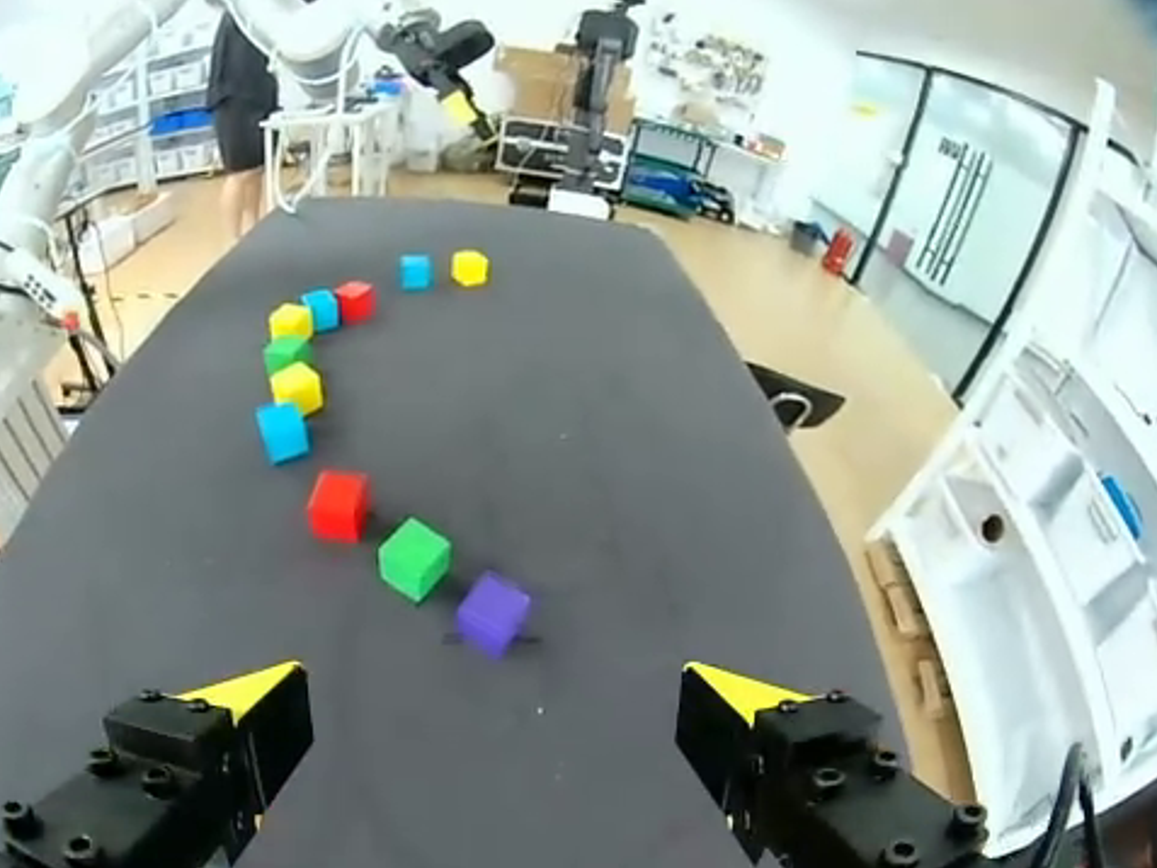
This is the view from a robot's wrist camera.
Question: If you pan a magnifier downward starting at the photo's top edge, which of the yellow cube at 294,386 or the purple cube at 493,612 does it pass over first?
Answer: the yellow cube

Question: Which side edge of the image, left or right, would the red cube at 338,503 reach if pushed sideways along the longest route out?
Answer: right

Question: If the image were displayed upside down on a monitor, which of the yellow cube at 294,386 or the purple cube at 493,612 would a viewer see further up the screen?
Answer: the purple cube

Question: If you push the red cube at 338,503 toward the centre of the photo, on which side of it are you, left or right?
Answer: left

Question: Suppose the purple cube at 493,612 and the yellow cube at 294,386 switched positions. On which side of the yellow cube at 294,386 would the purple cube at 493,612 then be, right or left?
Answer: left

Question: Which would a vertical shutter slit moving right-to-left across the frame expose first, the purple cube at 493,612 or the yellow cube at 294,386?
Answer: the purple cube

